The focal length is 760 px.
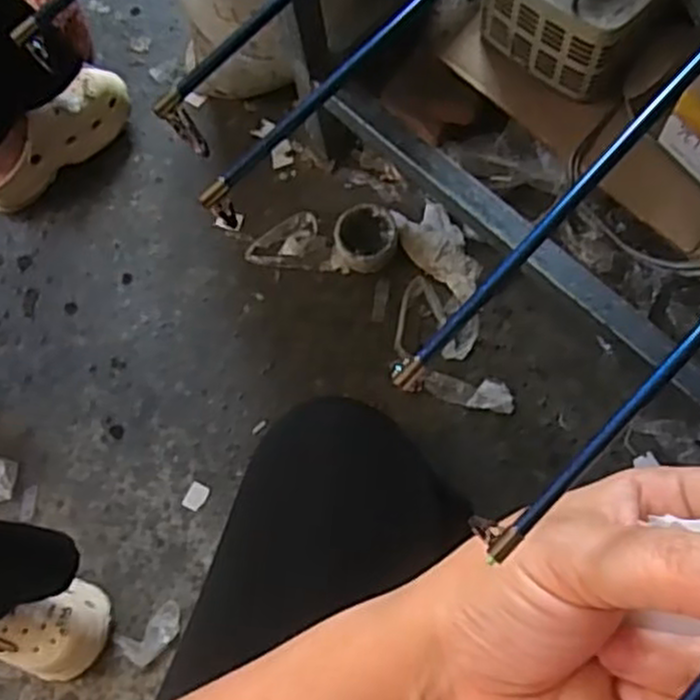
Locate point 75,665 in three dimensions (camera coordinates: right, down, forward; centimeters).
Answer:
(-32.6, 37.5, 90.2)

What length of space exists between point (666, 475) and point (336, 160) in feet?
3.102

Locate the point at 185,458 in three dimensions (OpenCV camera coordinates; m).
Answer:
(-0.216, 0.142, 1.001)

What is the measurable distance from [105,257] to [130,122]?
212 millimetres

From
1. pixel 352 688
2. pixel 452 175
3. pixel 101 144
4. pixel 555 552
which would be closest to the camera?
pixel 555 552

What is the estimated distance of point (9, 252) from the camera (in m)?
1.105

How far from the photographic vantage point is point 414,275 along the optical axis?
1.040 metres

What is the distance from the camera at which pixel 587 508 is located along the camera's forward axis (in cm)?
20.5

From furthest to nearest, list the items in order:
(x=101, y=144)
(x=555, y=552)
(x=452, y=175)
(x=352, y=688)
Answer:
(x=101, y=144) → (x=452, y=175) → (x=352, y=688) → (x=555, y=552)

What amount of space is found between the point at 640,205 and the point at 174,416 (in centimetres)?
64.8

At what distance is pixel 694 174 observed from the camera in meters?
0.895

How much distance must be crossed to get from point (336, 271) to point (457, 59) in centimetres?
31.8

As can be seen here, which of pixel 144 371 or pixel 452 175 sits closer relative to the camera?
pixel 452 175

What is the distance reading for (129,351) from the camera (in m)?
1.056

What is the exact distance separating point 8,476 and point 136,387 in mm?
200

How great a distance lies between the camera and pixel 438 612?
20.7cm

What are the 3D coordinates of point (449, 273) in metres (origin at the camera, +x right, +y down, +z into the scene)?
(0.137, -0.105, 1.043)

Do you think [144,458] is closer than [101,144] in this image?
Yes

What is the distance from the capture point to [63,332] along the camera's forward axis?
106.7cm

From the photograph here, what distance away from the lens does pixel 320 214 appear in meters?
1.077

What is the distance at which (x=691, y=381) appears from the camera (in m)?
0.780

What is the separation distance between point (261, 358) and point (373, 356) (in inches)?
5.93
